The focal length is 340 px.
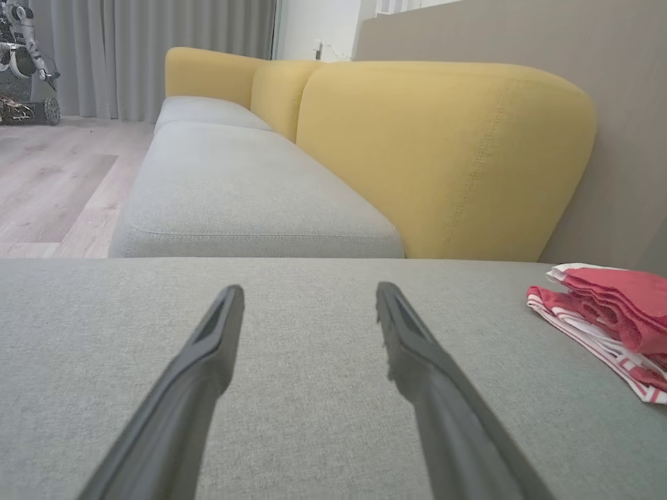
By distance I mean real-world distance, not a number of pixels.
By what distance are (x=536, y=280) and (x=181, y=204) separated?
596 mm

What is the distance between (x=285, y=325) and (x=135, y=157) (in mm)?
2209

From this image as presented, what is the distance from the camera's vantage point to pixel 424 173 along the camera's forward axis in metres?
0.742

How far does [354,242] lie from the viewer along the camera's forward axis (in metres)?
0.665

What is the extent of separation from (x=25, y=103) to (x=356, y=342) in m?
3.304

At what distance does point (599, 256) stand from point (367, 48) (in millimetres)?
1389

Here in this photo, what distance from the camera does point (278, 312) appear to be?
322 mm

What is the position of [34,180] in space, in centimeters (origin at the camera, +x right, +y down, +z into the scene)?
(-137.8, -32.3, 144.6)

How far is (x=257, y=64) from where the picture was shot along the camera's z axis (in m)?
2.522

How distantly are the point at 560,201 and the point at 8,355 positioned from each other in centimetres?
89.0

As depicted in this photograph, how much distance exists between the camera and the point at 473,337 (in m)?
0.341

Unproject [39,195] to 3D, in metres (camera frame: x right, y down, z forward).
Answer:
(-1.230, -0.232, 1.313)

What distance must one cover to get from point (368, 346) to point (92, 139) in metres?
2.785

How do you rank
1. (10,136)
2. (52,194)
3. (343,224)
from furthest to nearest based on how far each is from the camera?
1. (10,136)
2. (52,194)
3. (343,224)

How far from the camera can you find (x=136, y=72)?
2.982m

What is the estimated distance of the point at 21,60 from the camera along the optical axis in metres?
2.289

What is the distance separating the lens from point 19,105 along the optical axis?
2.295 m

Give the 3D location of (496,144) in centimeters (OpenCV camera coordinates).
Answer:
(28.7, -18.7, 62.7)

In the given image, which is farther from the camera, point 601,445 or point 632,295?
point 632,295

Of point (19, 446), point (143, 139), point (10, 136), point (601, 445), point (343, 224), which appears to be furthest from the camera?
point (143, 139)

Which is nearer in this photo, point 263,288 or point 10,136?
point 263,288

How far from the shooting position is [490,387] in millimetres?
283
